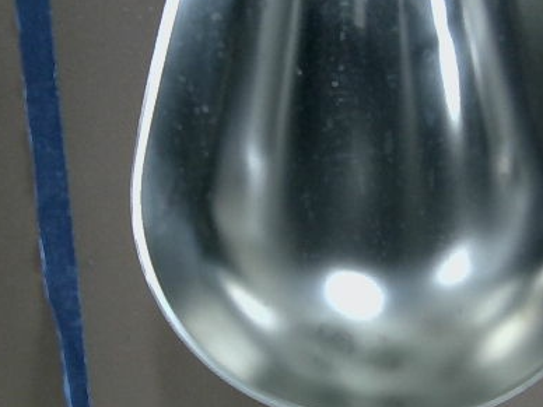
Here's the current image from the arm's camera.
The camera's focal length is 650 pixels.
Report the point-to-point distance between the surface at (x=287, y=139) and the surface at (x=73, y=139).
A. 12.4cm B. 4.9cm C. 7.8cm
C
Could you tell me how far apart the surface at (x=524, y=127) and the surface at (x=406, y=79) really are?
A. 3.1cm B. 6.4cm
A
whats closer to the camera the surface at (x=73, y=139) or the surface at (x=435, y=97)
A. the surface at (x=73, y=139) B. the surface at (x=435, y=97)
B
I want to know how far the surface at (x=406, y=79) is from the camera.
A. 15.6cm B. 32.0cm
A
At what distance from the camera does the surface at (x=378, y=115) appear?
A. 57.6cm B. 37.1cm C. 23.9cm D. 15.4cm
D
